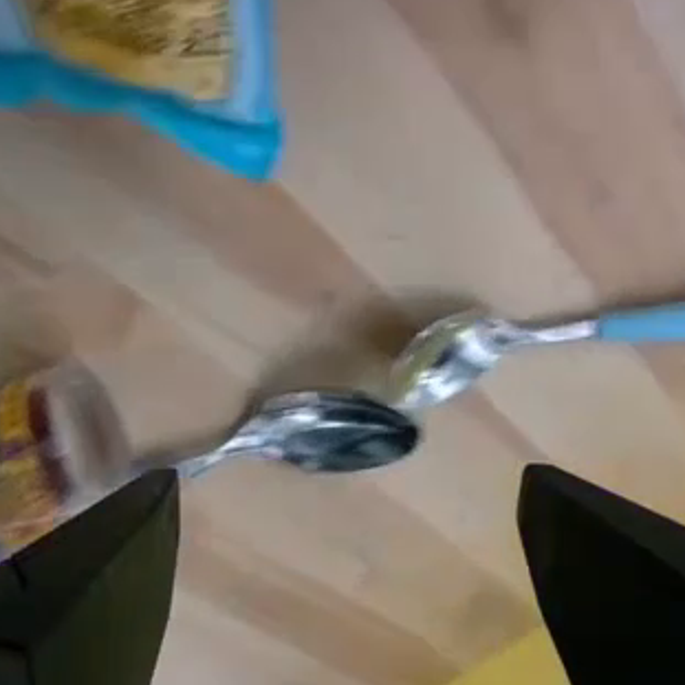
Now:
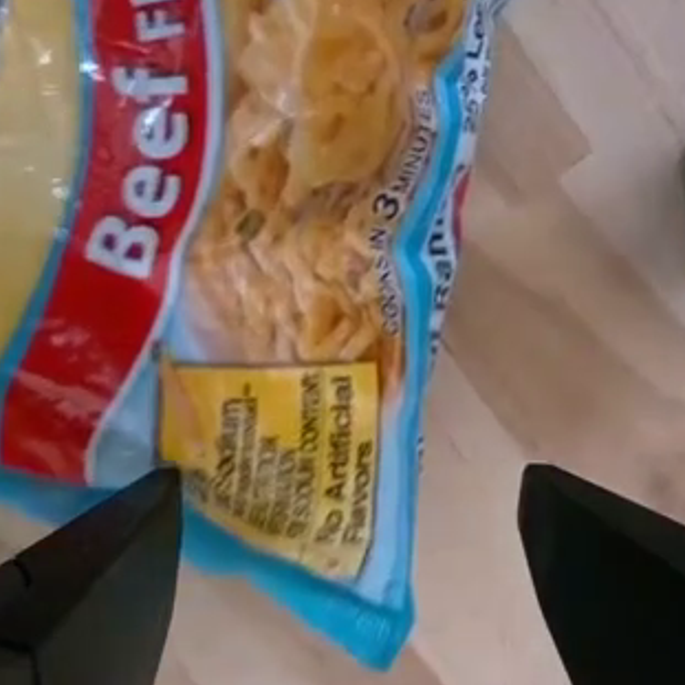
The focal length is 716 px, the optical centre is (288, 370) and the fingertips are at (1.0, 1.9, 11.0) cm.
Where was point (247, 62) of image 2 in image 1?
out of view
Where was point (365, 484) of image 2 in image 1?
out of view
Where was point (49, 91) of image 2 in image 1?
out of view
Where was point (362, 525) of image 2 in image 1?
[225, 34]
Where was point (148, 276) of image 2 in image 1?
out of view
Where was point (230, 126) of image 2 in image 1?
out of view
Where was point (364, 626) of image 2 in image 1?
[241, 148]
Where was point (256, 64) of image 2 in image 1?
out of view
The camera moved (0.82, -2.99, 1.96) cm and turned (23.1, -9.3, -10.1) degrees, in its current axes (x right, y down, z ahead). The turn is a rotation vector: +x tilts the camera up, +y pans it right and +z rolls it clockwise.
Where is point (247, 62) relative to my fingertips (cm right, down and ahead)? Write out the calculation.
Match in image 1: out of view, so can't triangulate
Estimated depth ~ 9.8 cm
Right of the camera = (x - centre x) * depth / focal length = (247 - 288) * 9.8 / 716 = -0.6 cm
Down from the camera = (y - centre y) * depth / focal length = (62 - 370) * 9.8 / 716 = -4.2 cm
Offset = (right, down, depth) - fingertips = (-0.6, -4.2, 9.8) - (1.0, 1.9, 11.0) = (-1.6, -6.1, -1.2) cm
If I closed now, would that point be between the fingertips? no
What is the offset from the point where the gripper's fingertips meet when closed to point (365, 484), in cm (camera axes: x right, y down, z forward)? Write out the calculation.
Match in image 1: out of view, so can't triangulate
Estimated depth ~ 11.6 cm
Right of the camera = (x - centre x) * depth / focal length = (365 - 288) * 11.6 / 716 = 1.2 cm
Down from the camera = (y - centre y) * depth / focal length = (484 - 370) * 11.6 / 716 = 1.8 cm
Offset = (right, down, depth) - fingertips = (1.2, 1.8, 11.6) - (1.0, 1.9, 11.0) = (0.2, -0.1, 0.6) cm
If I closed now, would that point be between the fingertips? maybe
